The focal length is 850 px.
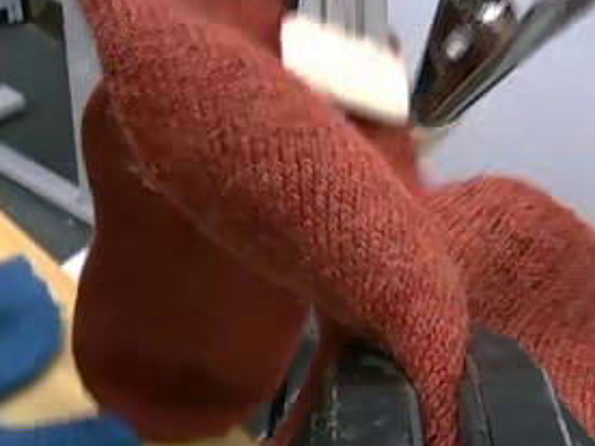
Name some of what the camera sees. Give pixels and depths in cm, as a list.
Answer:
- red sock (302, 212): 8.5 cm

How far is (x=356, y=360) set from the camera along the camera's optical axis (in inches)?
3.16

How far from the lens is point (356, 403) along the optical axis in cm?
7.3

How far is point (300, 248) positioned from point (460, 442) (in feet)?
0.084

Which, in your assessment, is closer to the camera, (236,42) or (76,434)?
(236,42)

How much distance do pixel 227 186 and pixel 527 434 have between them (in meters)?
0.039

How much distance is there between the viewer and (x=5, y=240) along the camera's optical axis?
0.395 meters

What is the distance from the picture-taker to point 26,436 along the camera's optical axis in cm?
30.5

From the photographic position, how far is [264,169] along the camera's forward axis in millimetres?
86

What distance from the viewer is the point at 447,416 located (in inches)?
2.93

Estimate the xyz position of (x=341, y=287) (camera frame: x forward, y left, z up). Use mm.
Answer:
(83, -4, -6)

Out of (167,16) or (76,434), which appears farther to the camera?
(76,434)

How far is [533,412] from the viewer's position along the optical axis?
0.070 m

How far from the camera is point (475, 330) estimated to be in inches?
3.36

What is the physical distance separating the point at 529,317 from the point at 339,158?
1.51 inches

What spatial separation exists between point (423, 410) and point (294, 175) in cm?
2.7

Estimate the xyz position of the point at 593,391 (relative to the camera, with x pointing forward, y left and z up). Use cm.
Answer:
(10.9, -3.9, -2.2)
